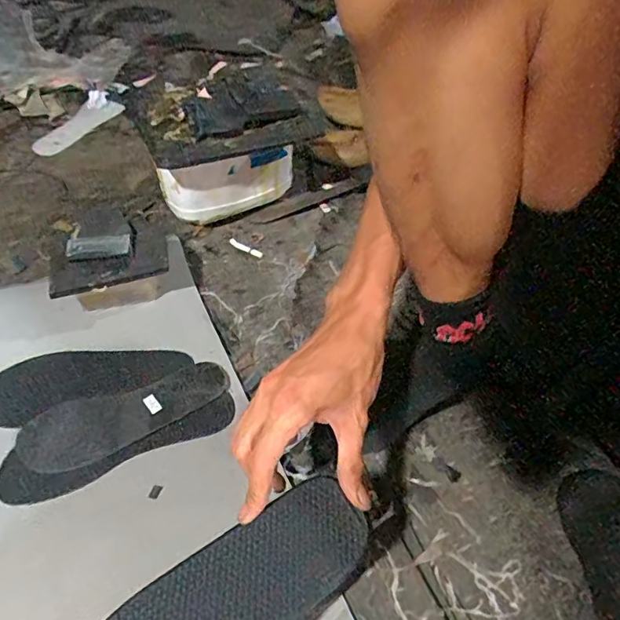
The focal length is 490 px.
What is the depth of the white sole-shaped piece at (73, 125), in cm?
88.3
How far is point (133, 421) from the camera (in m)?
0.553
